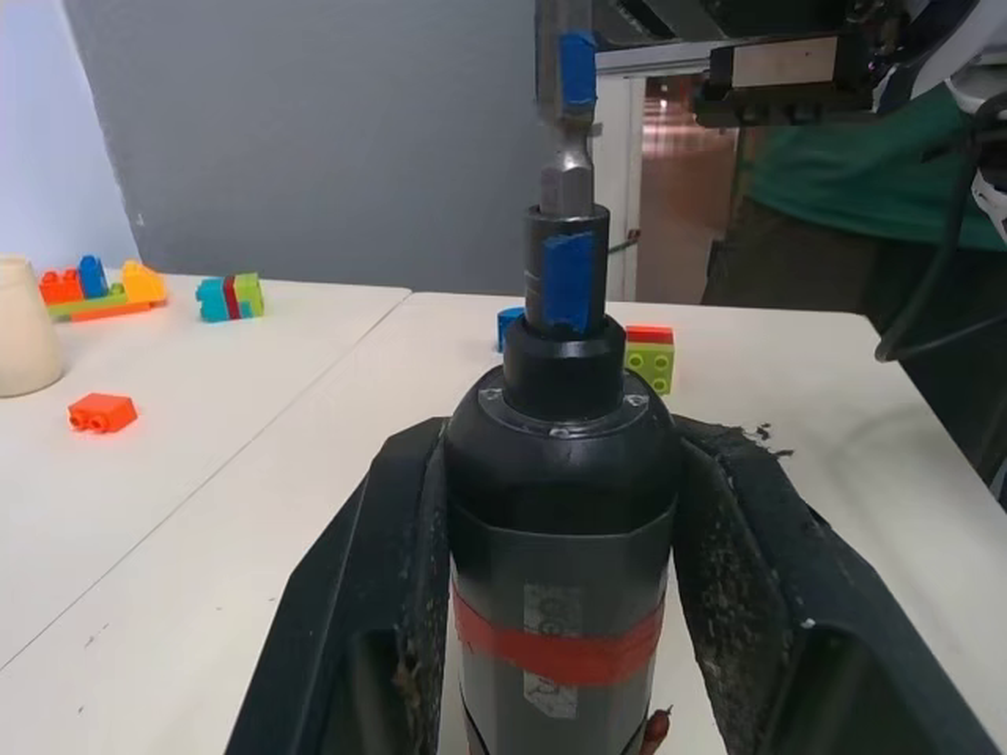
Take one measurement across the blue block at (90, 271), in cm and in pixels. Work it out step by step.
Actual size ≈ 3.9 cm
Edges: (86, 255), (97, 298)
Apparent size = √((97 − 86)² + (298 − 255)²) = 44 px
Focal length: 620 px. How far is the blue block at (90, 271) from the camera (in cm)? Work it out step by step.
Depth = focal length × actual size ÷ apparent size = 620 × 3.9 ÷ 44 = 55.0 cm
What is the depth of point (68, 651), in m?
0.237
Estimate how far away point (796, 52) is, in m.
0.135
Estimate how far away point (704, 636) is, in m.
0.079
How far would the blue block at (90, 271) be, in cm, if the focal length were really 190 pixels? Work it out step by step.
Depth = focal length × actual size ÷ apparent size = 190 × 3.9 ÷ 44 = 16.8 cm
